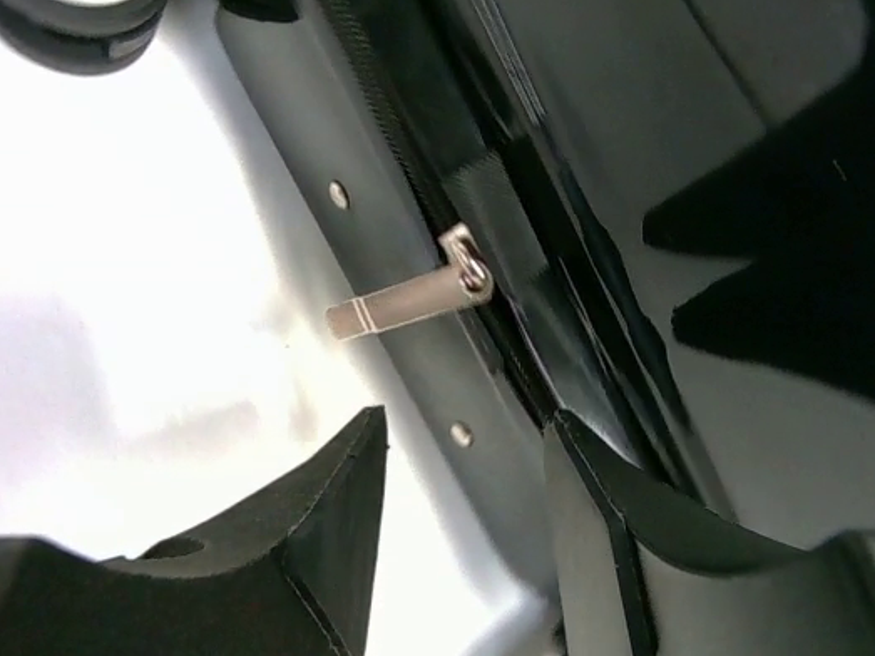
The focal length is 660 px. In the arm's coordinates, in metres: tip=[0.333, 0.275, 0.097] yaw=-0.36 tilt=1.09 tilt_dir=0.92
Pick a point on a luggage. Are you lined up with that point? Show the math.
Luggage: at (733, 121)
Spot straight below the gripper: (318, 430)
Offset right in the image: about 0.020 m
Offset up in the image: about 0.050 m
Image right, in the arm's axes = (cos(yaw), sin(yaw)) = (cos(-0.36), sin(-0.36)) = (0.936, -0.352)
Image up, in the arm's axes = (-sin(yaw), cos(yaw)) = (0.352, 0.936)
Move = offset right * image right + offset up * image up = 0.020 * (0.936, -0.352) + 0.050 * (0.352, 0.936) = (0.036, 0.040) m
New position = tip + move = (0.333, 0.275) + (0.036, 0.040) = (0.369, 0.315) m
Distance to move = sqrt(0.036^2 + 0.040^2) = 0.054 m
Lined up (within 0.02 m)? 0.054 >= 0.02, so no
